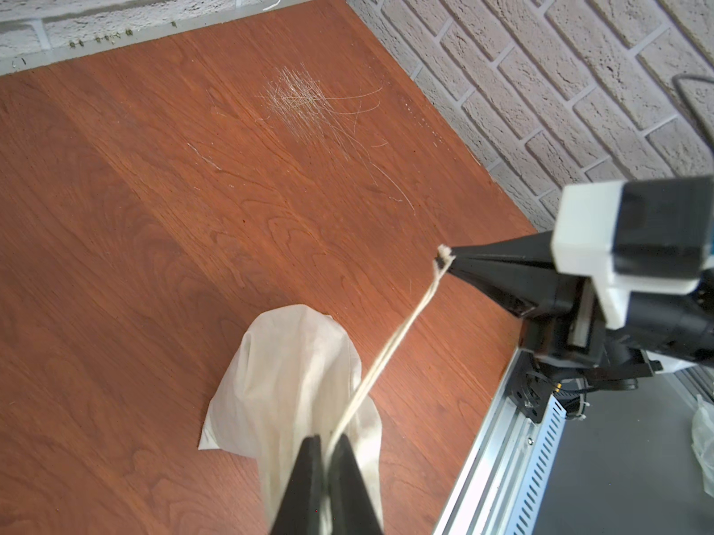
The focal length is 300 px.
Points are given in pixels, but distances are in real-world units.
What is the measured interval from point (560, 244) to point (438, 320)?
1.121ft

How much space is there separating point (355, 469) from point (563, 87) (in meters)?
0.709

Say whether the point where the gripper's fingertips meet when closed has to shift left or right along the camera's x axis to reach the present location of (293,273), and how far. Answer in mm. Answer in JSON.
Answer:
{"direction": "left", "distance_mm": 76}

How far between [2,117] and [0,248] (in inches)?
5.79

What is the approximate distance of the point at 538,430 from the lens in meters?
0.490

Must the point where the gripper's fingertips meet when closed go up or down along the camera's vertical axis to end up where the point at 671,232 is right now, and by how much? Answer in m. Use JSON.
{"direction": "up", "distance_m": 0.065}

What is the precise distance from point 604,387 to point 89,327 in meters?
0.643

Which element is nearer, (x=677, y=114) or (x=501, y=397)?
(x=501, y=397)

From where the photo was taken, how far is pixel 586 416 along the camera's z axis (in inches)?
21.70

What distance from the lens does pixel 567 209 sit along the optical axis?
0.149 m

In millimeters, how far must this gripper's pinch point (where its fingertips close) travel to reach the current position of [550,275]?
185

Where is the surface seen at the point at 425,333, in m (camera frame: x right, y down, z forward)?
(0.098, 0.092, 0.456)

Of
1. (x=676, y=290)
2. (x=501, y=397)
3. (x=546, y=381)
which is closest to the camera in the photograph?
(x=676, y=290)

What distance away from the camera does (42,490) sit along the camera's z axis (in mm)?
219

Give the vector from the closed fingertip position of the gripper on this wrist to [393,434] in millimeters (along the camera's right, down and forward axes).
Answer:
(54, 144, 286)

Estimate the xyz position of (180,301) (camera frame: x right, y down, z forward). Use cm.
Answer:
(-19.8, 3.5, 31.6)

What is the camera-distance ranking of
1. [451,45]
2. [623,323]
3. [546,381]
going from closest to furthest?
[623,323] → [546,381] → [451,45]

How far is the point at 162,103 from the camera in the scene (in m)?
0.385

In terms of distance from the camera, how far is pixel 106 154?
0.330 m

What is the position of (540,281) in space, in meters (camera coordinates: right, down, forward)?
(0.120, 0.009, 0.213)

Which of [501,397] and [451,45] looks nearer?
[501,397]

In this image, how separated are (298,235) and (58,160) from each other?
281 millimetres

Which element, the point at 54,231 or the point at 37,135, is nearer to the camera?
the point at 54,231

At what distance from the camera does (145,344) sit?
0.287 meters

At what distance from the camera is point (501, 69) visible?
0.614 meters

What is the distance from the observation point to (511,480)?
43.7 cm

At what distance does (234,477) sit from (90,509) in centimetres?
11.9
